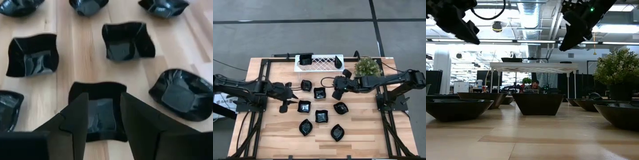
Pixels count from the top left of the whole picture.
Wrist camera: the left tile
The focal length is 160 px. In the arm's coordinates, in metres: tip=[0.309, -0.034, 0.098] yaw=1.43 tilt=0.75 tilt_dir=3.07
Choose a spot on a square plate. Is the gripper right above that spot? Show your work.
Square plate: at (99, 112)
Where the gripper would land: (104, 123)
Offset right in the image ≈ -0.006 m
Offset up in the image ≈ 0.017 m
Image right, in the arm's axes = (cos(yaw), sin(yaw)) = (cos(1.43), sin(1.43)) = (0.140, 0.990)
Image up, in the arm's axes = (-sin(yaw), cos(yaw)) = (-0.990, 0.140)
Move = offset right × image right + offset up × image up = -0.006 × (0.140, 0.990) + 0.017 × (-0.990, 0.140) = (-0.018, -0.004) m
Goal = tip + move = (0.309, -0.034) + (-0.018, -0.004) = (0.291, -0.038) m
Distance to move = √((-0.018)² + (-0.004)²) = 0.018 m
Lined up (within 0.02 m)? 0.018 < 0.02, so yes
